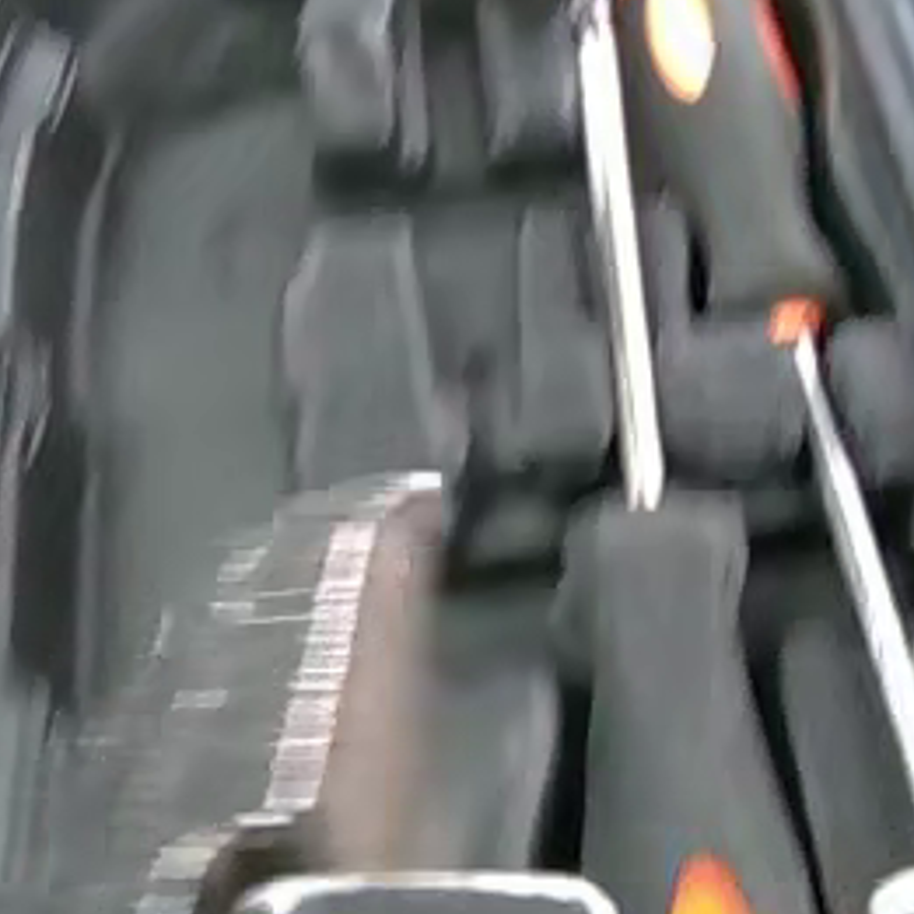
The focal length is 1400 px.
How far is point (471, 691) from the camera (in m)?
0.155
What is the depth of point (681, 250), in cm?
19.7
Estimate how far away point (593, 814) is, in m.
0.147
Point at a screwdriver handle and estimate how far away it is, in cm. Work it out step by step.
Pixel: (716, 96)
Endpoints: (638, 136), (800, 103)
Apparent size = √((800 - 638)² + (136 - 103)²) = 165 px
Real size ≈ 2.5 cm
Distance = focal length × real size / apparent size = 1400 × 2.5 / 165 = 21.2 cm
